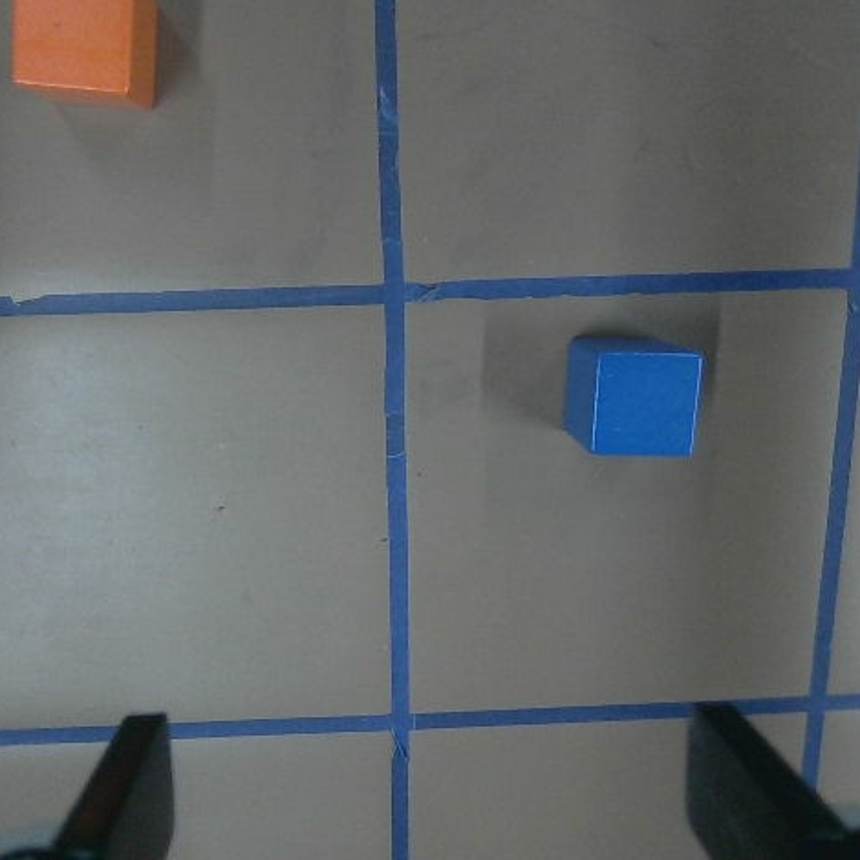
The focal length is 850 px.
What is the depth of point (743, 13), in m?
0.40
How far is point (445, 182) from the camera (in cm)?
41.6
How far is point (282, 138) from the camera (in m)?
0.41
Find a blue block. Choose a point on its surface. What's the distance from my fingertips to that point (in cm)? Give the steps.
Where the fingertips would meet: at (423, 727), depth ≈ 16.0 cm
Blue block: at (632, 401), depth ≈ 39.0 cm
Ahead = object depth - fingertip depth = 39.0 - 16.0 = 23.0 cm
Right of the fingertips ≈ 11.3 cm
Down from the fingertips ≈ -6.6 cm
Straight-line distance = √(ahead² + right² + down²) = √(23.0² + 11.3² + (-6.6)²) = 26.5 cm
